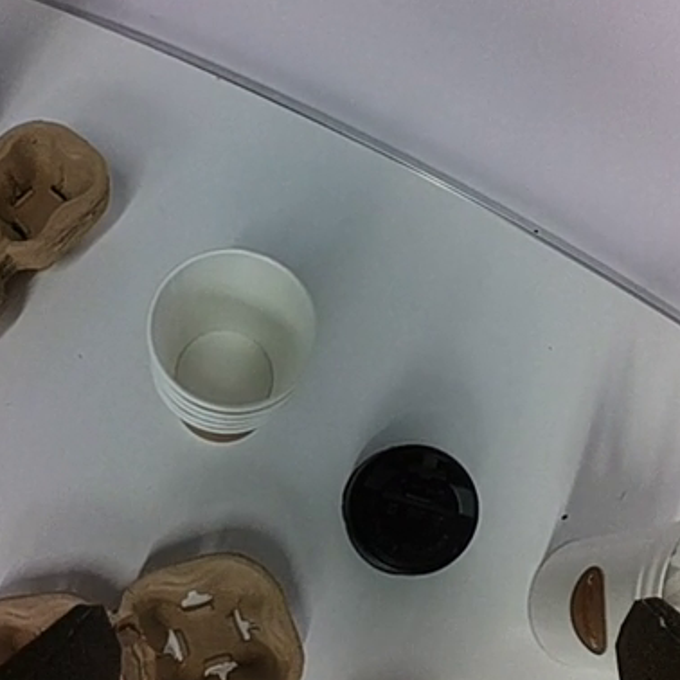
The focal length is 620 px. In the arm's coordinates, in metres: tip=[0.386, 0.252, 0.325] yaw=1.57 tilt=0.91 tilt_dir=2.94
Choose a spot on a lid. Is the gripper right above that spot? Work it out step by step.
Lid: at (411, 508)
Where the gripper would land: (252, 607)
Error right in the image ≈ 0.102 m
Error up in the image ≈ 0.066 m
Image right, in the arm's axes = (cos(yaw), sin(yaw)) = (cos(1.57), sin(1.57)) = (0.001, 1.000)
Image up, in the arm's axes = (-sin(yaw), cos(yaw)) = (-1.000, 0.001)
Move = error right × image right + error up × image up = 0.102 × (0.001, 1.000) + 0.066 × (-1.000, 0.001) = (-0.066, 0.102) m
Goal = tip + move = (0.386, 0.252) + (-0.066, 0.102) = (0.320, 0.354) m
Distance to move = √((-0.066)² + 0.102²) = 0.121 m
Lined up (within 0.02 m)? 0.121 ≥ 0.02, so no
